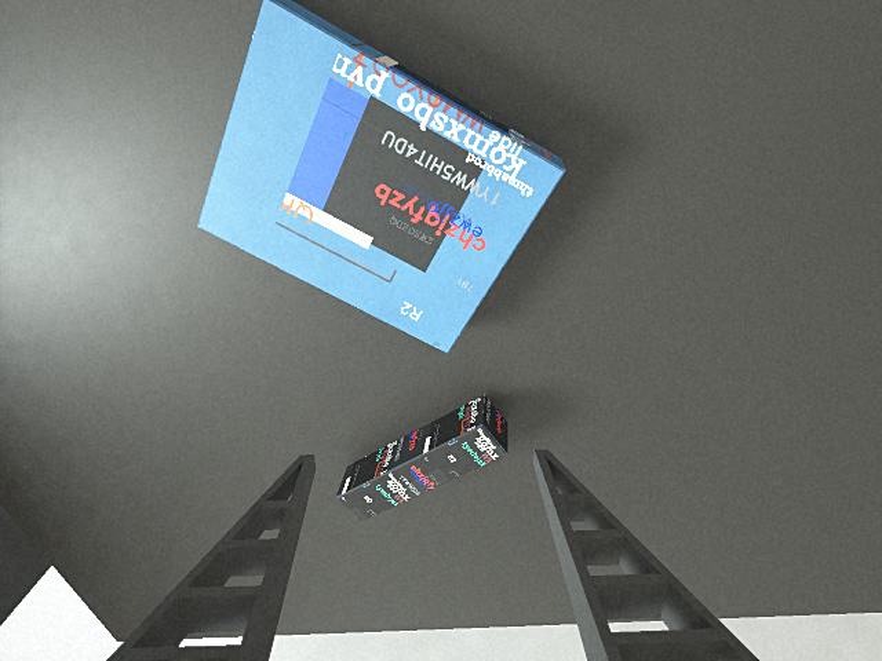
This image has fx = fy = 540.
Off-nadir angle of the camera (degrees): 30
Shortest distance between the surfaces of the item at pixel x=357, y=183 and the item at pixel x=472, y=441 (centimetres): 4.3
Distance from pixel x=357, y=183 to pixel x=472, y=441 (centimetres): 14.0
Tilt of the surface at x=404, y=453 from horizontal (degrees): 90
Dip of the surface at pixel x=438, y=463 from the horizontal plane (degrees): 0
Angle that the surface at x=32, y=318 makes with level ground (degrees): 0
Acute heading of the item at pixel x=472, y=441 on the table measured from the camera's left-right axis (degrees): 37
